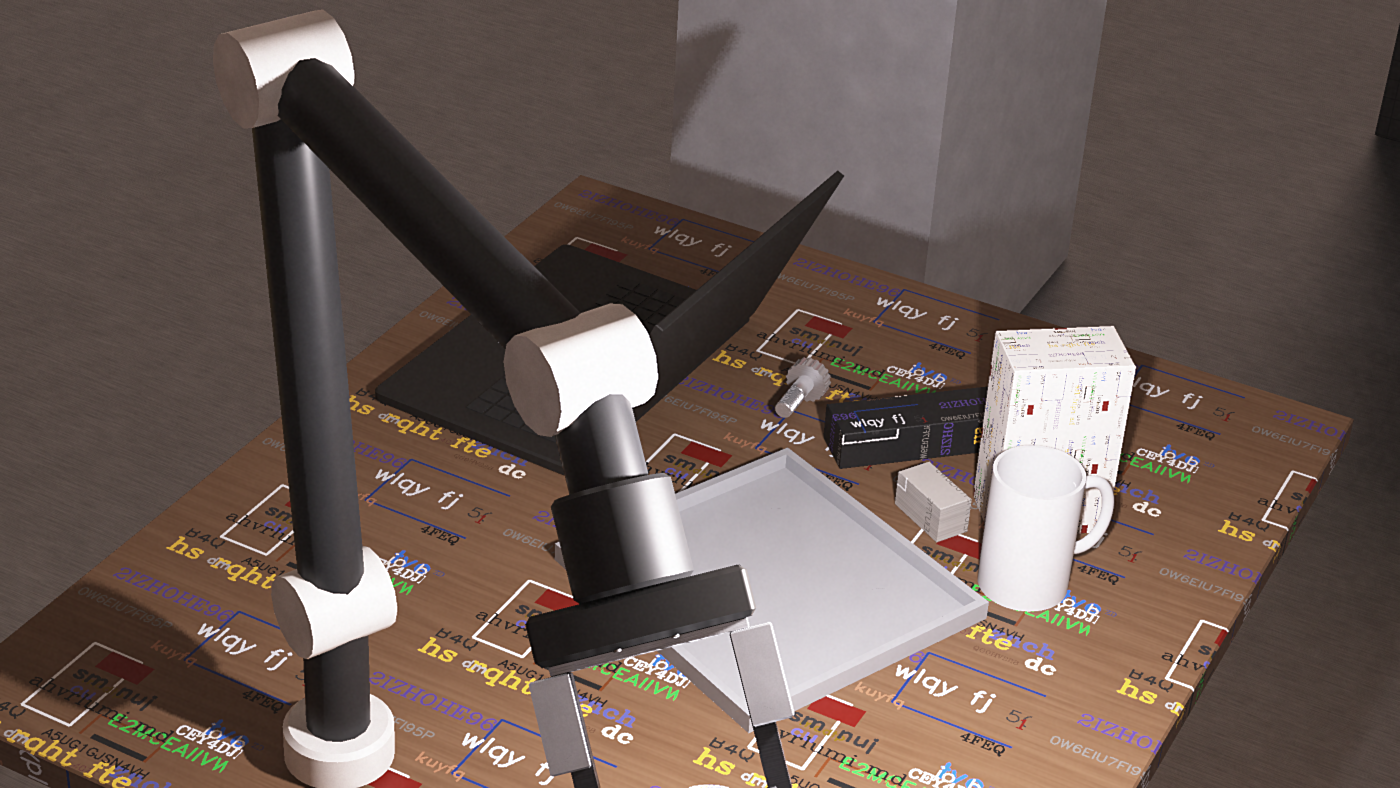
Distance of the mug located at <1036, 526> from the lens? Round it.
2.0 metres
Does the camera see the spot at pixel <575, 763> at a greater distance than the bolt located at <803, 385>?
nope
Is it the spot at pixel <538, 325> or the spot at pixel <987, 585> that's closer to the camera?
the spot at pixel <538, 325>
Checking: how far is the box located at <933, 501> from my camera right now? Round it.
2.1 metres
